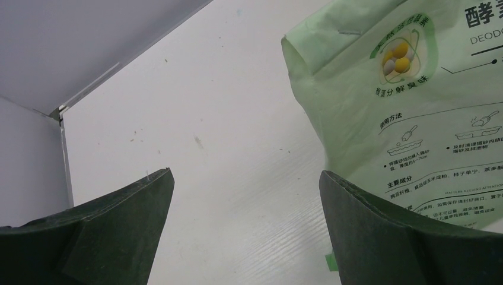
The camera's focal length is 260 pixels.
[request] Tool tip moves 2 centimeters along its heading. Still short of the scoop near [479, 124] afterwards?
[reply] yes
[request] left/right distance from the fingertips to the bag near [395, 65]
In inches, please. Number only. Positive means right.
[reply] 3.4
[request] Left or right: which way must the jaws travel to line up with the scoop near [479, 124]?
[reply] right
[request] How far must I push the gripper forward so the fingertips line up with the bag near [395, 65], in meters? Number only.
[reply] 0.052
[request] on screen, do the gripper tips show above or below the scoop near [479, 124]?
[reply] below
